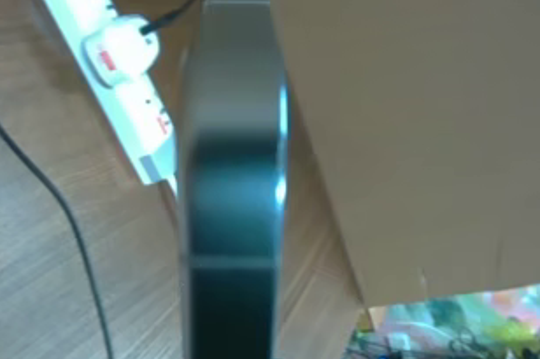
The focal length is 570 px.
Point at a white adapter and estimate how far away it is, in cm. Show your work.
Pixel: (113, 49)
Endpoints: (92, 88), (158, 52)
Size in the image = sqrt((158 - 92)**2 + (88 - 52)**2) = 75 px
Real size ~ 6.7 cm
Depth = focal length * real size / size in the image = 570 * 6.7 / 75 = 50.9 cm
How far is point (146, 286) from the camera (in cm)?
52.1
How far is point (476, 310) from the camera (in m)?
2.240
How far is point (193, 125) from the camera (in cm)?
5.3
